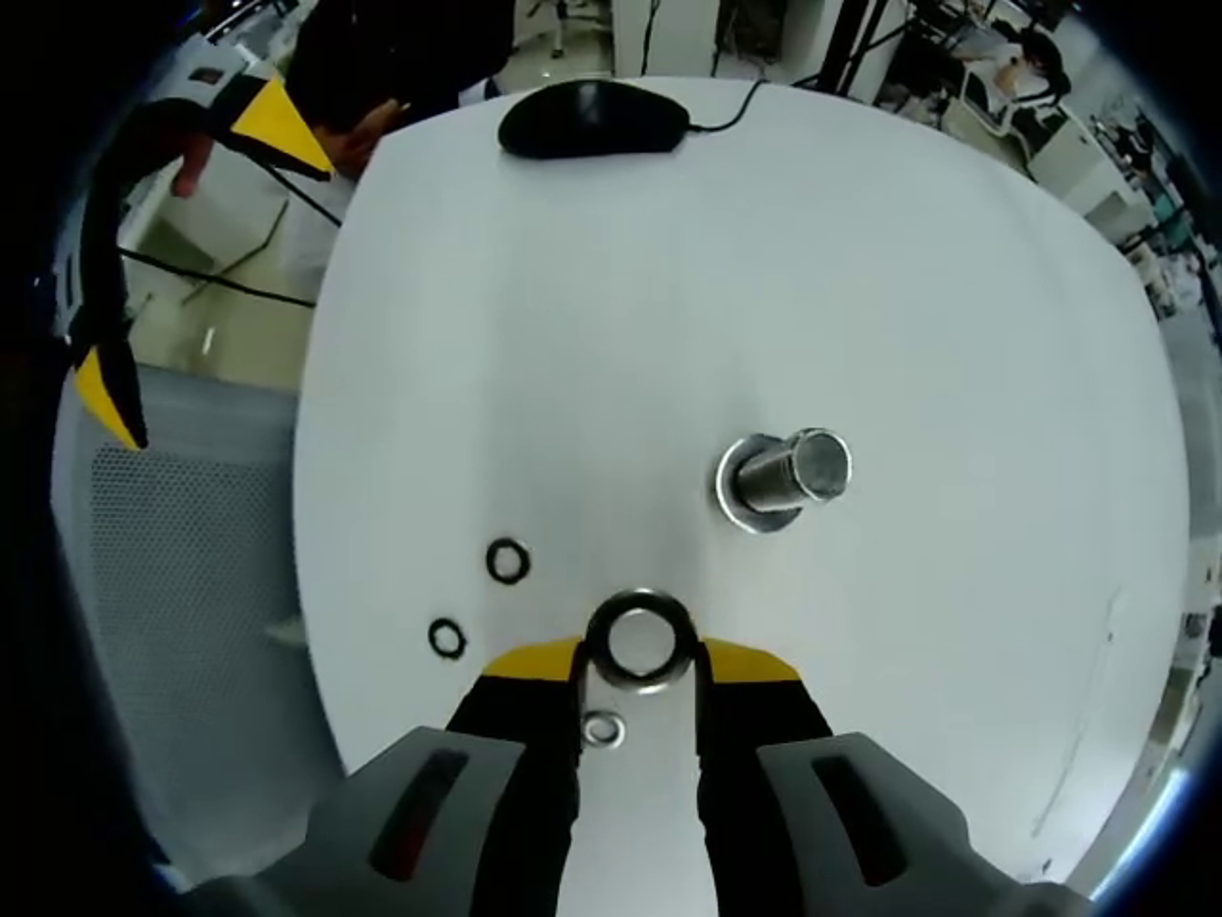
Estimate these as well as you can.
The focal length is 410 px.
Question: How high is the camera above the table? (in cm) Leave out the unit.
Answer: 15.8

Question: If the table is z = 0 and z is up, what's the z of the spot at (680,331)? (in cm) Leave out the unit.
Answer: 0.0

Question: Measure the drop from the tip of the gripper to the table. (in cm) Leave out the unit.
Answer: 2.5

